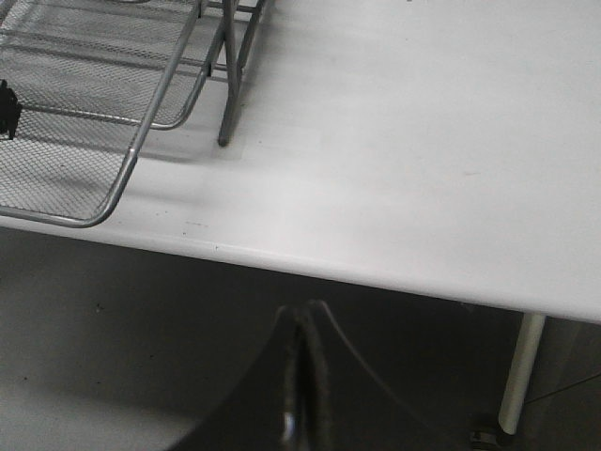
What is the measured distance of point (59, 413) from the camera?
3.570 feet

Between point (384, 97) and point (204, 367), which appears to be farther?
point (204, 367)

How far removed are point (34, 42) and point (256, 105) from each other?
262 mm

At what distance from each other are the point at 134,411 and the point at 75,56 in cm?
87.2

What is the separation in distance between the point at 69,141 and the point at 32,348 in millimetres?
930

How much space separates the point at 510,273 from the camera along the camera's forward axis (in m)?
0.398

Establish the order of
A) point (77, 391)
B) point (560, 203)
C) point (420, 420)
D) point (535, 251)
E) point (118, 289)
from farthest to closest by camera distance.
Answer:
point (118, 289)
point (77, 391)
point (560, 203)
point (535, 251)
point (420, 420)

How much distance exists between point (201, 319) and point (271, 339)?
3.803 ft

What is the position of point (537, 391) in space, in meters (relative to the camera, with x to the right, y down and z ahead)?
(0.429, 0.315, 0.834)

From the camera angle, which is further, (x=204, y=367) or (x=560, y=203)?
(x=204, y=367)

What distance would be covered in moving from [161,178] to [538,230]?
350 millimetres

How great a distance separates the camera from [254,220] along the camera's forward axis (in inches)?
16.39

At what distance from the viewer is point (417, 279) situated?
39.2cm

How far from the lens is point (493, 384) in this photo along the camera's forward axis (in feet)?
3.622

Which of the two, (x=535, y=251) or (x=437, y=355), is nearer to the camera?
(x=535, y=251)

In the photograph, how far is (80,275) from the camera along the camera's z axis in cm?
125.8

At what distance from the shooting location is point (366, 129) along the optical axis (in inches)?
18.76

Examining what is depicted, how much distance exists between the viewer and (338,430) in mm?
64

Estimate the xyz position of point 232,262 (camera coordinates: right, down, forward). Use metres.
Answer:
(-0.057, 0.042, 0.403)

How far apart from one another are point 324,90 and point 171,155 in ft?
0.585

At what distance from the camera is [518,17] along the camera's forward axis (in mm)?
577

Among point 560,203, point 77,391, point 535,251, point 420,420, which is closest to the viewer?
point 420,420

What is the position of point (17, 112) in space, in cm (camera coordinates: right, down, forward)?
(-20.3, -7.4, 33.8)
